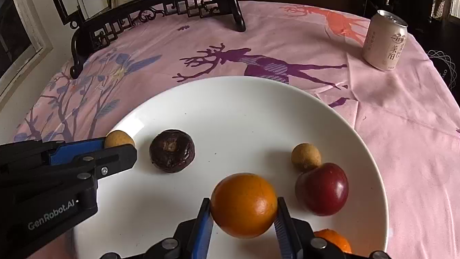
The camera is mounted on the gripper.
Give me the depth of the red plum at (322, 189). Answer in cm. About 13.3 cm.
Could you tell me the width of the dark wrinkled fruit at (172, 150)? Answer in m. About 0.039 m.
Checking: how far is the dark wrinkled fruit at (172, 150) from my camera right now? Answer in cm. About 17.2 cm.
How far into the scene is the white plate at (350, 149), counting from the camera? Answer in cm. About 16.1 cm.
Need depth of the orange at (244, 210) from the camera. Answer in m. About 0.099 m.
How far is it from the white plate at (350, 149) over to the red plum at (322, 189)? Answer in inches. About 2.1 in.
